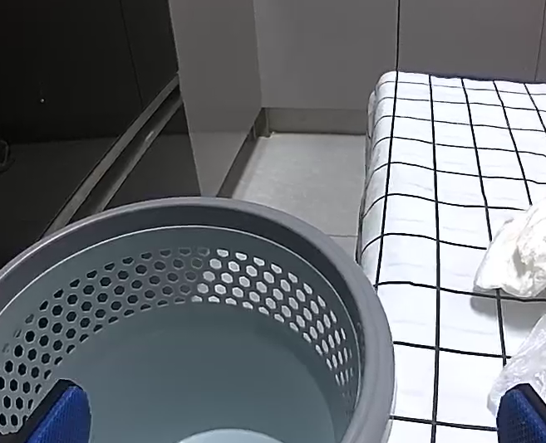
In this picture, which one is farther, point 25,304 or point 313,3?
point 313,3

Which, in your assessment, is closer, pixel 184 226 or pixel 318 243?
pixel 318 243

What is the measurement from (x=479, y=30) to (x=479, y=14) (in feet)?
0.130

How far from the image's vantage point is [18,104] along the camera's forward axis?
409 mm

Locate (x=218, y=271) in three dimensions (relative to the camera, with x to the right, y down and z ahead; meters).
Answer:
(-0.040, 0.037, 0.372)

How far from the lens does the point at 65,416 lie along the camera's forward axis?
95 millimetres

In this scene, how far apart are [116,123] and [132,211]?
281mm

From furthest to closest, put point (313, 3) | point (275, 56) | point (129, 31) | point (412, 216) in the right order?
point (275, 56) → point (313, 3) → point (129, 31) → point (412, 216)

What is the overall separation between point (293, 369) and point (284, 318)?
0.162 feet

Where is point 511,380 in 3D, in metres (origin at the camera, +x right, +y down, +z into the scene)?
(0.119, 0.079, 0.227)

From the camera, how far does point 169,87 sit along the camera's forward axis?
2.419 feet

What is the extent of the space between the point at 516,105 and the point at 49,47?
0.482m

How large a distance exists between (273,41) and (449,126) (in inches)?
33.37

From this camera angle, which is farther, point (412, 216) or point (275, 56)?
point (275, 56)

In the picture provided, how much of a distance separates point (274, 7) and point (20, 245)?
938mm

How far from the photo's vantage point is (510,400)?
0.329 ft

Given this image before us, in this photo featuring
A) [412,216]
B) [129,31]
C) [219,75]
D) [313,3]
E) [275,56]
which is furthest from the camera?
[275,56]

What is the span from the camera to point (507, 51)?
43.01 inches

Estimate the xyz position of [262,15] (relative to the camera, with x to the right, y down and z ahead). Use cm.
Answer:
(-3.0, -50.5, 117.6)

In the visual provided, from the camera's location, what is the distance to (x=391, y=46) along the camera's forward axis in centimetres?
116.1

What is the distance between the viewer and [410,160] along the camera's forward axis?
417 millimetres

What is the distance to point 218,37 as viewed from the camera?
0.946m

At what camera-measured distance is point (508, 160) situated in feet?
1.356
